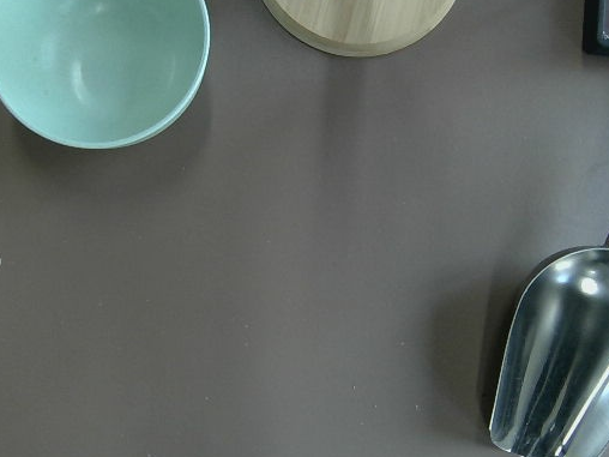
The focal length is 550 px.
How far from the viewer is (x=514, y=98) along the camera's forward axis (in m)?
0.393

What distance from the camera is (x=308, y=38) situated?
383mm

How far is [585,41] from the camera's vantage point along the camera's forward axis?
0.396 m

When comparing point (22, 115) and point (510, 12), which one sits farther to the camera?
point (510, 12)

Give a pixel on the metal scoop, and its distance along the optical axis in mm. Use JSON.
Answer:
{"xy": [573, 365], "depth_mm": 349}

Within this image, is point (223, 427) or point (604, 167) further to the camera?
point (604, 167)

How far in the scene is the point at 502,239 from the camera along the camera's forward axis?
0.386m

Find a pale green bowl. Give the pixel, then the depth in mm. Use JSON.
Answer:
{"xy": [94, 41], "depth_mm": 368}

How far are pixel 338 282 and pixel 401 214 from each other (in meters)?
0.064

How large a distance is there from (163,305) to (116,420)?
82 mm

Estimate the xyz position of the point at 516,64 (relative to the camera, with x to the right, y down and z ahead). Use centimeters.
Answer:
(14.8, -11.5, 39.5)

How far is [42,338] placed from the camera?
0.367m

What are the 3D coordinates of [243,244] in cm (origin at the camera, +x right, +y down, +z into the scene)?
(-4.1, 1.1, 37.8)

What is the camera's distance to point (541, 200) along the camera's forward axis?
389 mm

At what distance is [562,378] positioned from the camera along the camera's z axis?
0.351 metres

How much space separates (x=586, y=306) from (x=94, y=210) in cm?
32.3

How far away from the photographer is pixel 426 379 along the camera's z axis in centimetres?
37.7

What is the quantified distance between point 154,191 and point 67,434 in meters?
0.173

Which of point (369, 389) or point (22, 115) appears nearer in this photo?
point (22, 115)
